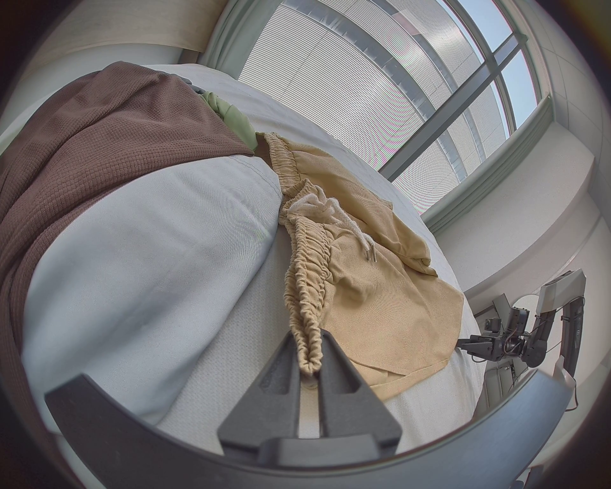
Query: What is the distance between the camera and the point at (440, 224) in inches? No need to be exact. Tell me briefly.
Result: The point at (440, 224) sits about 63 inches away.
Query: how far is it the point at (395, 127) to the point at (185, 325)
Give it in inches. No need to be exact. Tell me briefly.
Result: The distance is about 61 inches.
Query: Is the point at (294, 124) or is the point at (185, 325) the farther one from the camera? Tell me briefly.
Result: the point at (294, 124)
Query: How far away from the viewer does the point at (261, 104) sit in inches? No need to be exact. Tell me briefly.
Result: About 18 inches from the camera.
